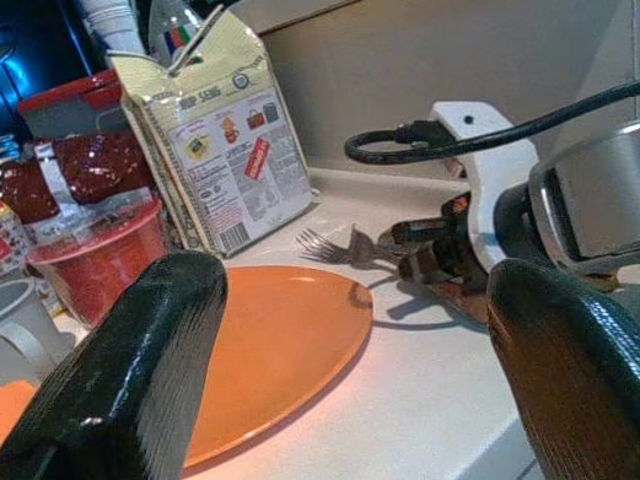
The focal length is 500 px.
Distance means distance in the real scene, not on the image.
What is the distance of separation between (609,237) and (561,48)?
156 mm

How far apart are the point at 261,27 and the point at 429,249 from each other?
1.059 feet

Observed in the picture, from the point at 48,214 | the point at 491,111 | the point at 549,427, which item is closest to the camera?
the point at 549,427

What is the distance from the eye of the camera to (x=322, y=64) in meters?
0.490

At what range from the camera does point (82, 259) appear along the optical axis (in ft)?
1.354

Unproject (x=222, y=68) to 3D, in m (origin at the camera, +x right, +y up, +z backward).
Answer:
(-0.098, 0.174, -0.499)

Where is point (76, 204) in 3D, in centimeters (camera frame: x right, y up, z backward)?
(-24.7, 3.7, -50.2)

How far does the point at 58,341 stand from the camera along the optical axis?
375 mm

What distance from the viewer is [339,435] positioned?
0.252 m

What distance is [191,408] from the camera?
0.083 meters

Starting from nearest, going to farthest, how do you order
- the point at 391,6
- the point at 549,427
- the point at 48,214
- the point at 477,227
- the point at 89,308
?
the point at 549,427
the point at 477,227
the point at 391,6
the point at 89,308
the point at 48,214

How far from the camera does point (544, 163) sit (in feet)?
0.739

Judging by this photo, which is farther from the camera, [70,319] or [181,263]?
[70,319]

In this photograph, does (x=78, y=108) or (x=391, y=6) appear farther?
(x=78, y=108)

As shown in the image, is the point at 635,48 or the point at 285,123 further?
the point at 285,123

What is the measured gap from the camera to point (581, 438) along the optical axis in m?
0.070

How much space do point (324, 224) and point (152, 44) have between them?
278 mm

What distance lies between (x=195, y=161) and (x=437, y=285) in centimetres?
26.6

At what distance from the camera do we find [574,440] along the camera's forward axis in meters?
0.072

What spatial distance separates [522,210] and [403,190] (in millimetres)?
234

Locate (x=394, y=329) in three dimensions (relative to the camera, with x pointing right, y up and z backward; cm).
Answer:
(4.7, -5.6, -31.6)

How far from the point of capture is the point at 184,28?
1.726 feet

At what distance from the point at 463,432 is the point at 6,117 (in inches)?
23.93
